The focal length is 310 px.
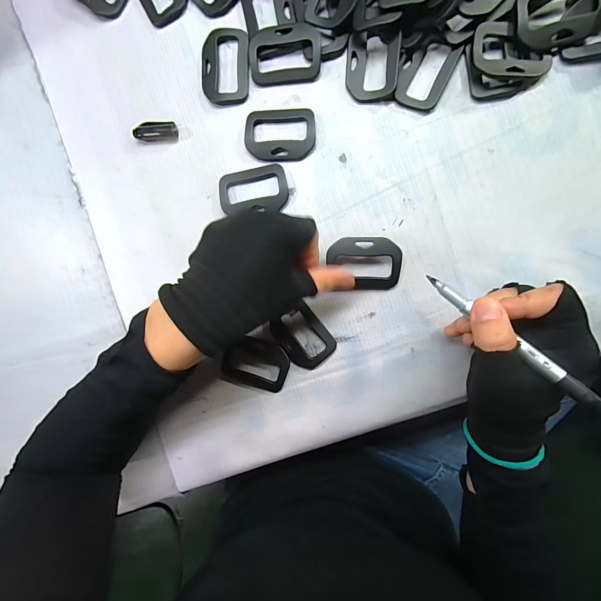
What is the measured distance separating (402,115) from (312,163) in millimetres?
82

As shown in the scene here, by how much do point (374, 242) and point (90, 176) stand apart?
0.273 m

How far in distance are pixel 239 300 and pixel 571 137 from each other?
0.282m

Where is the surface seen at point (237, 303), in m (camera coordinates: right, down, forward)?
(-0.037, 0.002, 0.182)

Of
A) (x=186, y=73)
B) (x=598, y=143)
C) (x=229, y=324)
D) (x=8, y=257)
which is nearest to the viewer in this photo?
(x=229, y=324)

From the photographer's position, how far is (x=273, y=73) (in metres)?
0.268

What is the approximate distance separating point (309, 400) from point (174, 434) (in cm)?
13.6

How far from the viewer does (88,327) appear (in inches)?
12.26

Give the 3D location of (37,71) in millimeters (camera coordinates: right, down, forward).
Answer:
(-253, -220, 297)

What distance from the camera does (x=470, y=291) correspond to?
9.99 inches

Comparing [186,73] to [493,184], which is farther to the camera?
[186,73]

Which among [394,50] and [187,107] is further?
[187,107]

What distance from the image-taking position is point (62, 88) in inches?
11.52

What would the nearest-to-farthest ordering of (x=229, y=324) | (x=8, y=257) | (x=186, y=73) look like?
(x=229, y=324) → (x=186, y=73) → (x=8, y=257)

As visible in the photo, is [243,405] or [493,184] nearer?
[493,184]

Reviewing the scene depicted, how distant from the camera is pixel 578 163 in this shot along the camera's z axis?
24.0 centimetres

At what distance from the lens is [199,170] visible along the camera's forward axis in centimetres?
28.1

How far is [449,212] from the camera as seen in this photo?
9.95 inches

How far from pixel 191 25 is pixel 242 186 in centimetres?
15.2

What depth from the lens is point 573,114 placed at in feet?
0.780

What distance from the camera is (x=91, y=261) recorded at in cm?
29.7

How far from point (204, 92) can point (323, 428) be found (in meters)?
0.319

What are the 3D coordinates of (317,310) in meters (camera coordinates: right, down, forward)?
(0.015, 0.009, 0.274)
